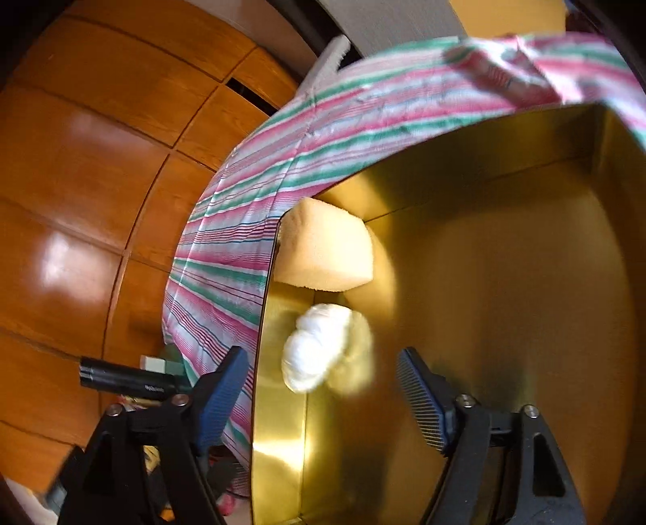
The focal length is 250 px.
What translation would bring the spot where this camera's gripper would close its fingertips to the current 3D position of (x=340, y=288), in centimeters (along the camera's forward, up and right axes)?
(5.9, 3.2, 1.3)

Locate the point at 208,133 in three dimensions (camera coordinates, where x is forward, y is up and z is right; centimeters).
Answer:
(74.5, 56.2, -42.5)

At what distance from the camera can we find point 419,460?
116 mm

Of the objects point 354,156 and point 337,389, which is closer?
point 337,389

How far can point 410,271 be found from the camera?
165 mm

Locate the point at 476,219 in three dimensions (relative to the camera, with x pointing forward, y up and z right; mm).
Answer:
(140, 43, 104)

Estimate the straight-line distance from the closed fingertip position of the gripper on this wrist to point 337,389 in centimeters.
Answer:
6.4

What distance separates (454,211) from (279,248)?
127 millimetres

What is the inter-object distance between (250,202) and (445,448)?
0.409m

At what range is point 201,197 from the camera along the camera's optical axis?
667 mm

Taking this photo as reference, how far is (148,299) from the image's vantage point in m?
0.663

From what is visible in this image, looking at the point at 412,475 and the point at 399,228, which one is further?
the point at 399,228

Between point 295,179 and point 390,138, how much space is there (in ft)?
0.457

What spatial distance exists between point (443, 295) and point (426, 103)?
20.5 centimetres

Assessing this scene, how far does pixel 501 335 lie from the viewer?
0.366 ft

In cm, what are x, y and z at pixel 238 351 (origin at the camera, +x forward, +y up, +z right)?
(10.4, -3.1, -3.7)

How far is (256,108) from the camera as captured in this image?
0.864m

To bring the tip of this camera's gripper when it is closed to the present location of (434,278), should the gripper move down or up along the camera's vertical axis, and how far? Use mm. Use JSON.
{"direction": "up", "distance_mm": 39}

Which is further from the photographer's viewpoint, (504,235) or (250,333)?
(250,333)

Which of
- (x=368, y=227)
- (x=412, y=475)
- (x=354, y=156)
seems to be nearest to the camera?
(x=412, y=475)

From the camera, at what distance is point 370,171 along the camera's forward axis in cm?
15.2

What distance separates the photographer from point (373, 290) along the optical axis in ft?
0.596

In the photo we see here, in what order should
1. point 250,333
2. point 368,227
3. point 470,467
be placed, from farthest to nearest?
1. point 250,333
2. point 368,227
3. point 470,467

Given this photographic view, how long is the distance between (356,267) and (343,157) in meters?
0.152

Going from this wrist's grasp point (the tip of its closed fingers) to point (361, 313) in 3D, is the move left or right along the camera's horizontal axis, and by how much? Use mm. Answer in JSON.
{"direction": "right", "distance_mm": 29}

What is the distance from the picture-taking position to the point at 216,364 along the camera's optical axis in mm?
305

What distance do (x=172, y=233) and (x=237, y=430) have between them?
706 mm
